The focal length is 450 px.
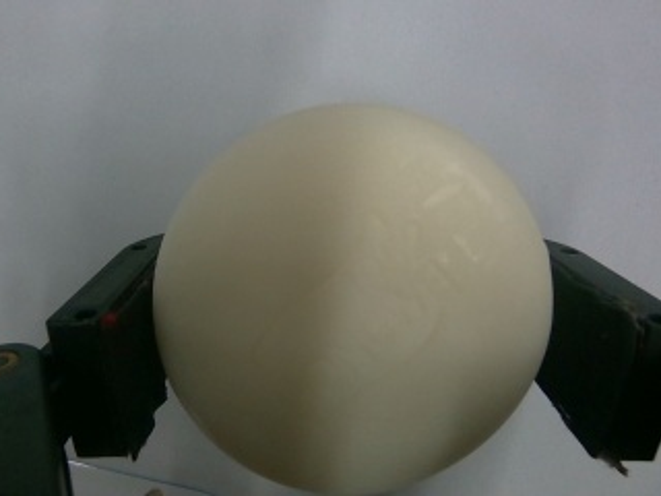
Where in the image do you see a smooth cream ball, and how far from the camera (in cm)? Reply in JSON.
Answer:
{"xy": [354, 300], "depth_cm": 6.8}

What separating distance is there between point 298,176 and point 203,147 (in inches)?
1.70

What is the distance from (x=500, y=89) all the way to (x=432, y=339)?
63mm

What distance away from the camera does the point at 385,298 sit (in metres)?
0.068

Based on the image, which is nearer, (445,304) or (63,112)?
(445,304)

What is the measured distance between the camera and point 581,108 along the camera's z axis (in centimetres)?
10.2

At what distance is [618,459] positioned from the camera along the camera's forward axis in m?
0.072

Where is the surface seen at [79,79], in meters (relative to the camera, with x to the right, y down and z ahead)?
(-0.057, -0.039, 0.099)

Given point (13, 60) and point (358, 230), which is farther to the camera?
point (13, 60)

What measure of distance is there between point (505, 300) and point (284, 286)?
34 mm

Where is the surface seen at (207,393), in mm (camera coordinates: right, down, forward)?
(-20, 24, 72)

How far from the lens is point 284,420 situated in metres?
0.069

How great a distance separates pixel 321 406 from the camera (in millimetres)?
69

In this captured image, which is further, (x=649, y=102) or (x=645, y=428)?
(x=649, y=102)

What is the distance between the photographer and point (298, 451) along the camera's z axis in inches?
2.74

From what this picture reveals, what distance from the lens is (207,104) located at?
0.100 m

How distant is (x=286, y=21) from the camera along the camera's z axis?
9.8 centimetres

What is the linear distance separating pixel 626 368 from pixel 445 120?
6.0 cm
